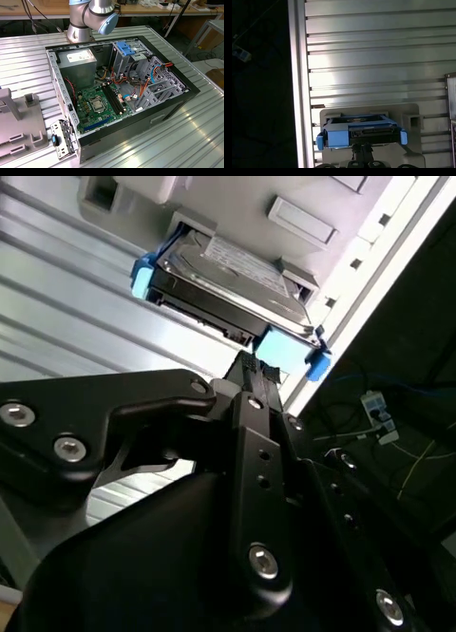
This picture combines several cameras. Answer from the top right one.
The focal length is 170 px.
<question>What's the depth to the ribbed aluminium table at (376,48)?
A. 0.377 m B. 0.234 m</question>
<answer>A.</answer>
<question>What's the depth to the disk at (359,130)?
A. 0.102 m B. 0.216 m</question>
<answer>B.</answer>
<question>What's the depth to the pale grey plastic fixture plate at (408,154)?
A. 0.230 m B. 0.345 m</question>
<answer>A.</answer>
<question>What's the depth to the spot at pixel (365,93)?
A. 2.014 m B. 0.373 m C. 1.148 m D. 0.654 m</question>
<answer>B.</answer>
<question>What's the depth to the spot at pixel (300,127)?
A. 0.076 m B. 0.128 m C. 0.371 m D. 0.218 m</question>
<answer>C.</answer>
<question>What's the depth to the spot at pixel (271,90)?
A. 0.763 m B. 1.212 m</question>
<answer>B.</answer>
